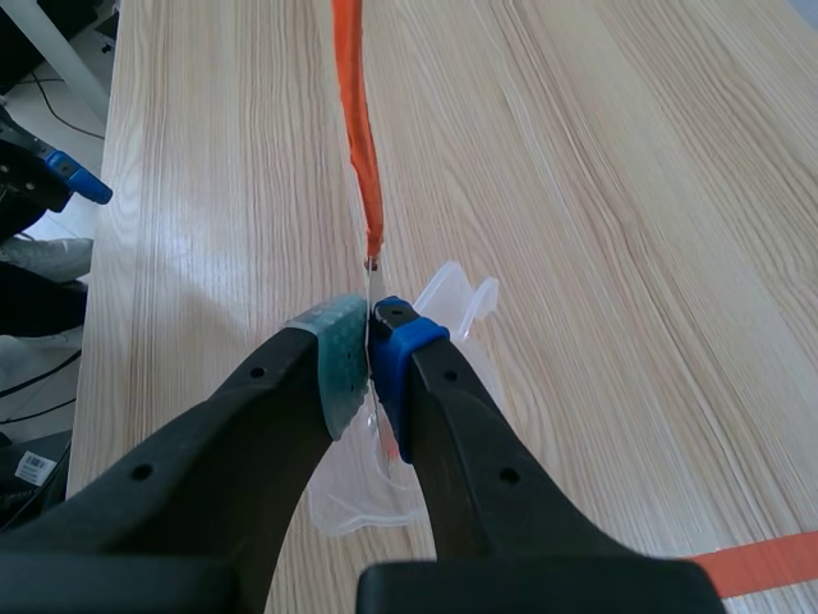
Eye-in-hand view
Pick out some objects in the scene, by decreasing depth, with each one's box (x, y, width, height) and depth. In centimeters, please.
- clear plastic container: [307, 262, 197, 274]; 28.7 cm
- orange tape strip: [691, 531, 127, 68]; 24.8 cm

